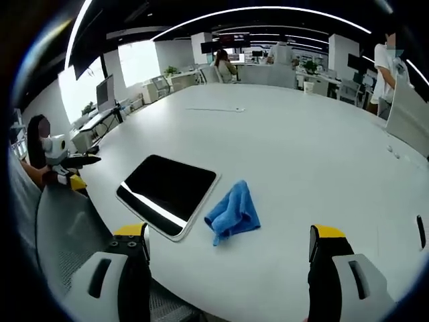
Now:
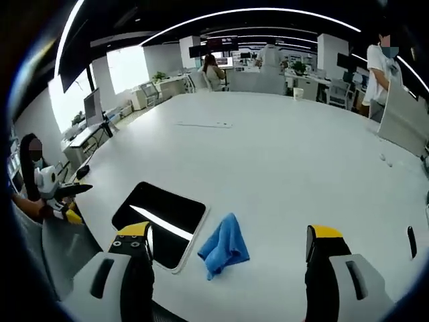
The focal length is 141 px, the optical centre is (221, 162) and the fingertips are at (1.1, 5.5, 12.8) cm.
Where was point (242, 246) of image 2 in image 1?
[252, 212]
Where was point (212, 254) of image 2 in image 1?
[221, 217]
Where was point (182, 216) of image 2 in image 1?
[191, 184]
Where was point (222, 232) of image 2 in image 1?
[233, 195]
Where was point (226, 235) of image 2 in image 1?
[237, 198]
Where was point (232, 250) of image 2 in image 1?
[242, 212]
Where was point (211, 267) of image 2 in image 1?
[219, 229]
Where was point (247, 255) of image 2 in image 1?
[258, 222]
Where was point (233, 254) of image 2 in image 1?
[243, 218]
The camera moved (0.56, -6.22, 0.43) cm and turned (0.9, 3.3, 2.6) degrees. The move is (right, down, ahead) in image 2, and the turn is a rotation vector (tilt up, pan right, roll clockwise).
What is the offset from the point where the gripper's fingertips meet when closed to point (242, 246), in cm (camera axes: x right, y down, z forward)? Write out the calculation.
In image 1: (252, 212)
Lens distortion: too large to triangulate
Depth ≈ 20.9 cm
Right of the camera ≈ 3.5 cm
Down from the camera ≈ 14.4 cm
From the fingertips = (right, down, depth) - fingertips = (3.5, 14.4, 20.9) - (1.1, 5.5, 12.8) = (2.4, 8.9, 8.1) cm
Between the fingers? no
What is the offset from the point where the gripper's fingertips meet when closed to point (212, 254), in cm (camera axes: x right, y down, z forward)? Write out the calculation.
In image 1: (221, 217)
Lens distortion: too large to triangulate
Depth ≈ 18.6 cm
Right of the camera ≈ -1.4 cm
Down from the camera ≈ 14.4 cm
From the fingertips = (right, down, depth) - fingertips = (-1.4, 14.4, 18.6) - (1.1, 5.5, 12.8) = (-2.5, 8.9, 5.8) cm
Between the fingers? no
